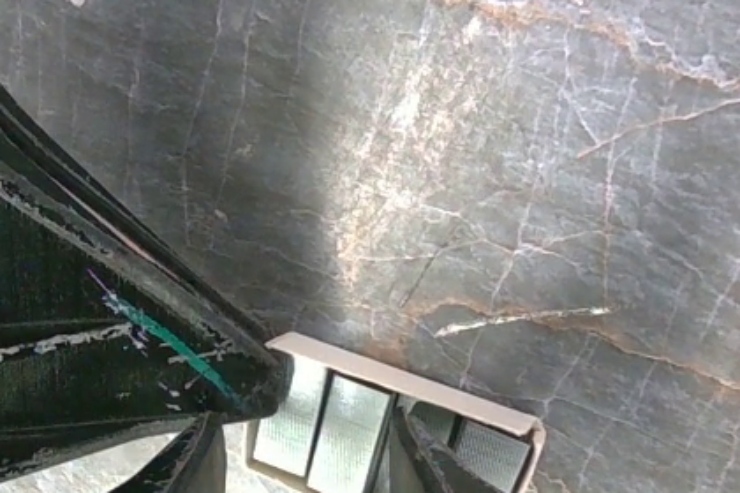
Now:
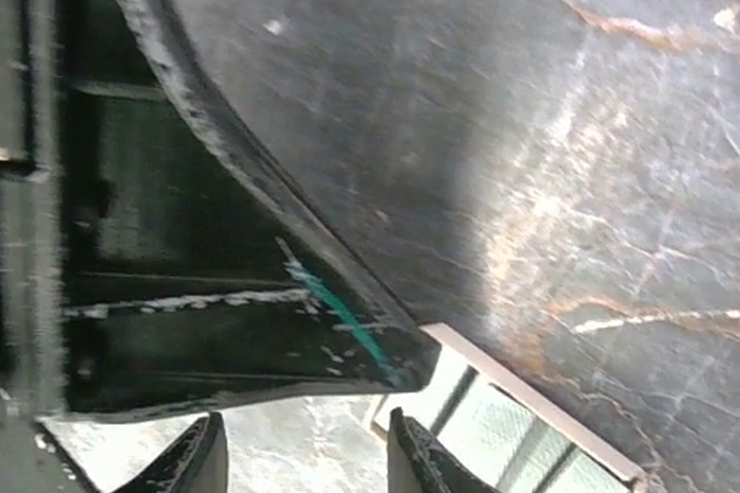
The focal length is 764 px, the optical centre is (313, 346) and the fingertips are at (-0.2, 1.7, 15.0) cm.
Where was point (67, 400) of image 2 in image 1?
out of view
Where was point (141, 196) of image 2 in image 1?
out of view
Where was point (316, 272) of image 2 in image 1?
[138, 303]
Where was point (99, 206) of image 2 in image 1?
out of view
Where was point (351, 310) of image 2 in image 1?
[184, 340]
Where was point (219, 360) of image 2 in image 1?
[33, 414]
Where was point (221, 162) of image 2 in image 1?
out of view
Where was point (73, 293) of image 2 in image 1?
out of view
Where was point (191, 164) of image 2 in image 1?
out of view
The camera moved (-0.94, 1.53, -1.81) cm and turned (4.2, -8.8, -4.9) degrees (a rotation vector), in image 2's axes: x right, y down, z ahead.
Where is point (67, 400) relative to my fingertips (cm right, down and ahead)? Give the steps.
In image 1: out of view, so can't triangulate
Depth by eye ≈ 14.1 cm
Right of the camera = (x - centre x) · depth / focal length = (67 - 313) · 14.1 / 764 = -4.5 cm
Down from the camera = (y - centre y) · depth / focal length = (400 - 346) · 14.1 / 764 = 1.0 cm
Offset = (right, down, depth) - fingertips = (-4.5, 1.0, 14.1) - (-0.2, 1.7, 15.0) = (-4.3, -0.7, -0.9) cm
Between the fingers? maybe
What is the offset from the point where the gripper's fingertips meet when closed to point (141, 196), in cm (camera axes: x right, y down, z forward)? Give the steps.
In image 1: out of view, so can't triangulate
Depth by eye ≈ 14.0 cm
Right of the camera = (x - centre x) · depth / focal length = (141 - 313) · 14.0 / 764 = -3.2 cm
Down from the camera = (y - centre y) · depth / focal length = (196 - 346) · 14.0 / 764 = -2.7 cm
Offset = (right, down, depth) - fingertips = (-3.2, -2.7, 14.0) - (-0.2, 1.7, 15.0) = (-3.0, -4.4, -1.0) cm
Between the fingers? no
